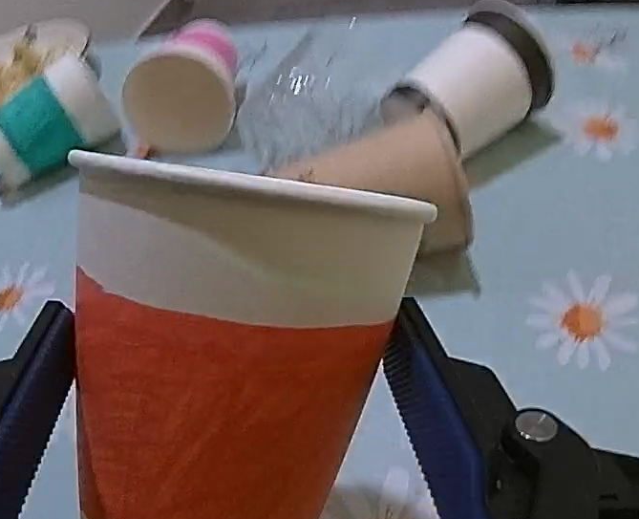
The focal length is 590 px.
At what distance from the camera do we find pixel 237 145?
1.253ft

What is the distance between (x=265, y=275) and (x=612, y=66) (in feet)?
1.306

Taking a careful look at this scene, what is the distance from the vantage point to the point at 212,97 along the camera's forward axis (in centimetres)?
35.6

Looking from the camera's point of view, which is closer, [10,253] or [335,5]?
[10,253]

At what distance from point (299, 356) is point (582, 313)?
0.668 feet

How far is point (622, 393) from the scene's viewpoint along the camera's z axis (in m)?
0.222

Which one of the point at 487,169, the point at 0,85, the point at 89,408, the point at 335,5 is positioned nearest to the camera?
the point at 89,408

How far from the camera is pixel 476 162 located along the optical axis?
33.4 cm

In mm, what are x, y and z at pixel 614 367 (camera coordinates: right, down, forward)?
(129, 51, 231)

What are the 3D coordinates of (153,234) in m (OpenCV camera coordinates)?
(-0.025, -0.004, 0.086)

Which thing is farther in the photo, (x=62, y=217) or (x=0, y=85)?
(x=0, y=85)

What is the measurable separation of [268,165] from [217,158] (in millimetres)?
55

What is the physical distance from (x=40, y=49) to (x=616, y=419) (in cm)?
55.8

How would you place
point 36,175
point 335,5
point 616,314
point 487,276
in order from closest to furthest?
point 616,314, point 487,276, point 36,175, point 335,5

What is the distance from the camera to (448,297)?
274mm

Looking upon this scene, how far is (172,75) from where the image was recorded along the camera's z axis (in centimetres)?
34.9

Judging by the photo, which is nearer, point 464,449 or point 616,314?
point 464,449

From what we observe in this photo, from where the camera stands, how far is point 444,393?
0.091 m

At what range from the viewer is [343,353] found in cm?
9.8

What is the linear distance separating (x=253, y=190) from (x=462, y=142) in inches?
9.70

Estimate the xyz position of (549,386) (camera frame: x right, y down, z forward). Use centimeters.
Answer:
(9.8, 5.6, 23.2)

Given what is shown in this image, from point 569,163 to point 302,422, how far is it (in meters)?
0.280

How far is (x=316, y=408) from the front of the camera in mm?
100
